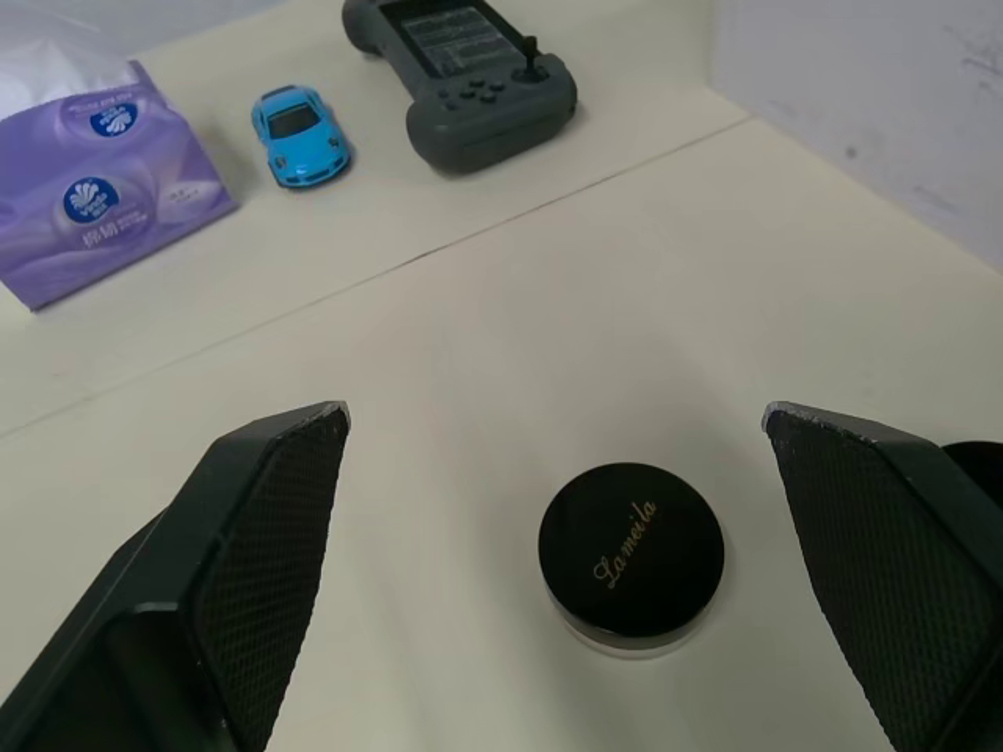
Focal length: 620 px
Which half of the picture (left or right) would you mask so that the tissue pack stays visible?
a. right
b. left
Answer: a
If you slide a sheet of paper up over the printed photo from its bottom edge, which of the compact or the tissue pack gets hidden first?
a. the tissue pack
b. the compact
Answer: b
If an outpainting tool extended the scene outward past the compact, away from the tissue pack, which border would grow, left or right?
a. left
b. right
Answer: b
Were the two exactly the same model, which would appear tinier in this gripper's view, the tissue pack or the compact?
a. the tissue pack
b. the compact
Answer: a
If someone denied that the tissue pack is nearer the camera than the compact, would they be right or wrong?
a. wrong
b. right
Answer: b
